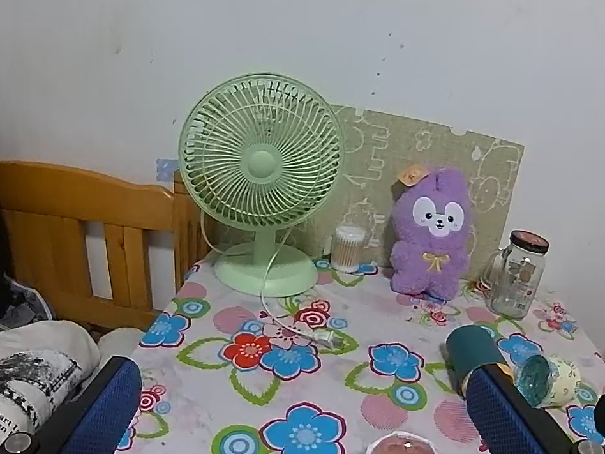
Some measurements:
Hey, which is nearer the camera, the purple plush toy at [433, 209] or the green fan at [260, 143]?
the green fan

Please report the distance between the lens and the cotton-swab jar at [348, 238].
0.685 meters

